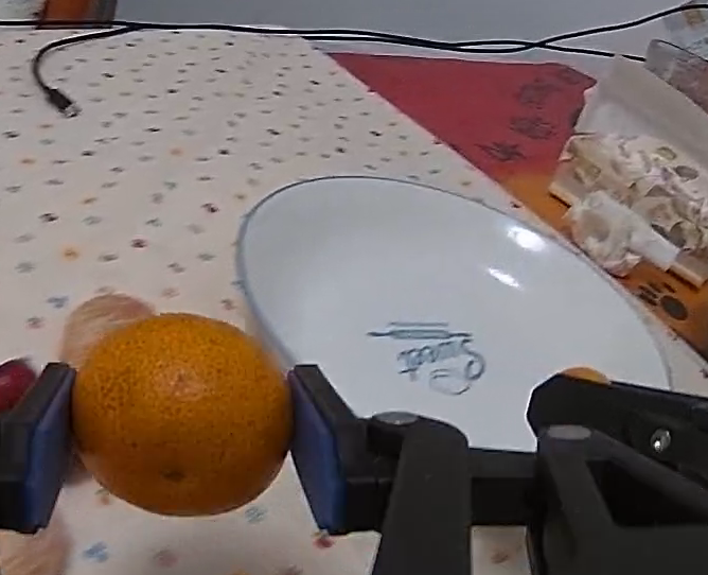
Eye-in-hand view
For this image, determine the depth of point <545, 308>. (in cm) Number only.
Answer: 40.4
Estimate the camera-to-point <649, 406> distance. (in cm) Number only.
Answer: 15.6
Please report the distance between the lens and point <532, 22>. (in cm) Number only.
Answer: 104.9
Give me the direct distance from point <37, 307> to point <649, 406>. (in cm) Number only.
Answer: 24.1
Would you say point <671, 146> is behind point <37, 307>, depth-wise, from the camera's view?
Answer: yes
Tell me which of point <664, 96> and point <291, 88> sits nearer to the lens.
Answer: point <664, 96>
